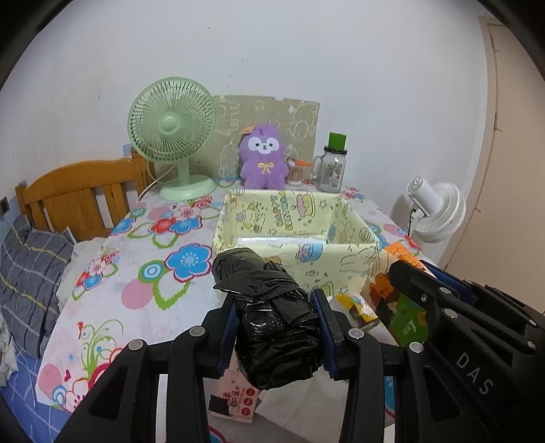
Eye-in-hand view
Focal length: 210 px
What's the z-distance of the pale yellow cartoon-print fabric box seen at (293,235) from the camera? Maybe 37.2 centimetres.
What's the distance from my viewpoint to the packet seen at (392,296)? About 13.7 centimetres.
Can you measure the purple plush toy seen at (262,160) to point (335,233)? ~32.5 centimetres
Work out which of the crumpled black plastic bag seen at (269,314) and the green lid seen at (337,141) is closer to the camera. The crumpled black plastic bag is nearer.
distance the green lid seen at (337,141) and the green desk fan seen at (174,136) About 43.5 centimetres.
